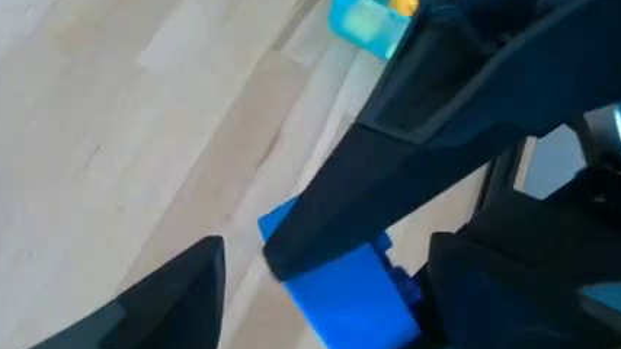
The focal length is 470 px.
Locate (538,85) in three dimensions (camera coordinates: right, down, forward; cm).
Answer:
(3.9, -1.5, 8.4)

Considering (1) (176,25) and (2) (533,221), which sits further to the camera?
(1) (176,25)

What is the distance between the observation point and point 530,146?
18.49 inches

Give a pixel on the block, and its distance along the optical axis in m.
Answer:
(357, 304), 0.097 m

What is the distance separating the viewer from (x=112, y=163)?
0.372m

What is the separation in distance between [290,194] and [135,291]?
32.9 cm

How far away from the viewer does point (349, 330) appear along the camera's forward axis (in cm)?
9.9

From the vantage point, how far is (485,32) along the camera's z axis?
100 mm

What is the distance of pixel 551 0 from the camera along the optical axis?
9.0 cm

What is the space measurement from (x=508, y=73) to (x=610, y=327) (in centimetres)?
4.2

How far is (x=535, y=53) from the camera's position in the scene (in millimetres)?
82

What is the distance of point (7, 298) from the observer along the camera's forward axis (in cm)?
31.7

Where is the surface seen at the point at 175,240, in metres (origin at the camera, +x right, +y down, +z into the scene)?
(-0.107, 0.052, 0.364)

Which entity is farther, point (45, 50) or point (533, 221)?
point (45, 50)

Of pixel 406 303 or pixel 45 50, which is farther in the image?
pixel 45 50

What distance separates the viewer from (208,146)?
0.400 meters

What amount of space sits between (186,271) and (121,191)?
1.016 feet

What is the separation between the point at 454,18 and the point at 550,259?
0.186 feet
